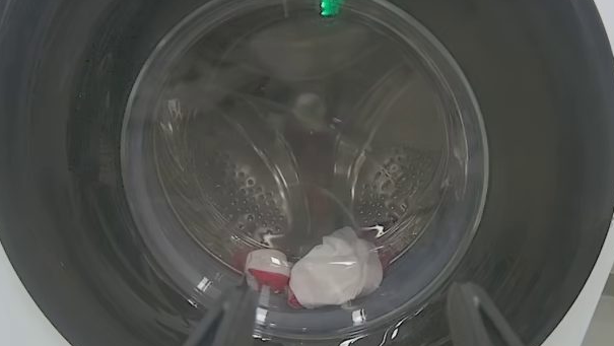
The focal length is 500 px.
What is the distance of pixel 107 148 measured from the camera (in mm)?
401

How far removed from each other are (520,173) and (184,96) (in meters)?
0.275

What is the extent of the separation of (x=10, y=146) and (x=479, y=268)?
14.42 inches

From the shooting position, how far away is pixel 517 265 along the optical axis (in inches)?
15.08

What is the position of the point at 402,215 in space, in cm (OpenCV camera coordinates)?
(9.3, 4.2, 46.9)

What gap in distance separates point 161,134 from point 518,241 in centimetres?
30.9

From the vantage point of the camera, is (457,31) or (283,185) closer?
(457,31)

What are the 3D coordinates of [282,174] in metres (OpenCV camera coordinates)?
(-0.022, 0.002, 0.481)

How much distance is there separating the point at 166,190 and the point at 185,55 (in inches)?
5.20

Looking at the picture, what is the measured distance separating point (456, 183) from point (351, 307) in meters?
0.156

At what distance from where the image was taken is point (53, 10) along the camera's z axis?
0.338 m

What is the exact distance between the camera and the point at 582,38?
0.319 m

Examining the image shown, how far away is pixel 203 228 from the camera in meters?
0.495

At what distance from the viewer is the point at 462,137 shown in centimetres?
39.8

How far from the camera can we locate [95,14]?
0.344 m

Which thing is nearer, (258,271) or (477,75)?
(477,75)

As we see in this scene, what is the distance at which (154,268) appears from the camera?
1.432ft

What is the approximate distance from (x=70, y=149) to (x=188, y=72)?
0.347 feet

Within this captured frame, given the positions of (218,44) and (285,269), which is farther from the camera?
(285,269)

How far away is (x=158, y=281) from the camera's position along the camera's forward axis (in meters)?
0.434

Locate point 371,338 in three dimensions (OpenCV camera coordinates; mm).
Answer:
(60, 152, 436)
